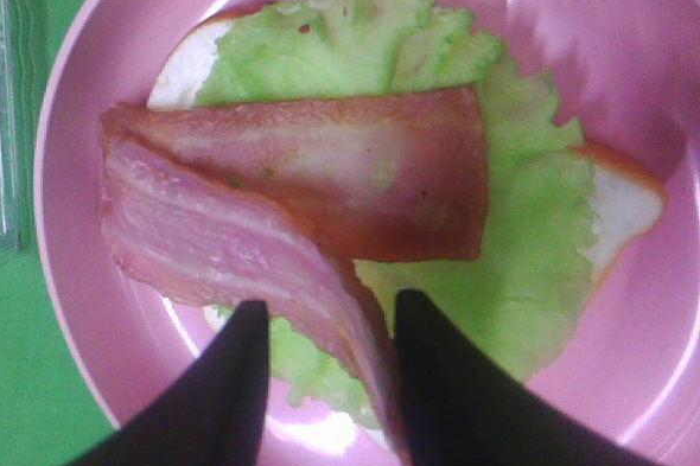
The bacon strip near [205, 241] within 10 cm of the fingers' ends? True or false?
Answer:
True.
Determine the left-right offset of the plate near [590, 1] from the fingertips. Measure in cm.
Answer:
Right 5.6 cm.
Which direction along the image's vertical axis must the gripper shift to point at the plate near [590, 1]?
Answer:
Up.
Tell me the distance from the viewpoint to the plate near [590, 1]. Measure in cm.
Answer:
13.3 cm.
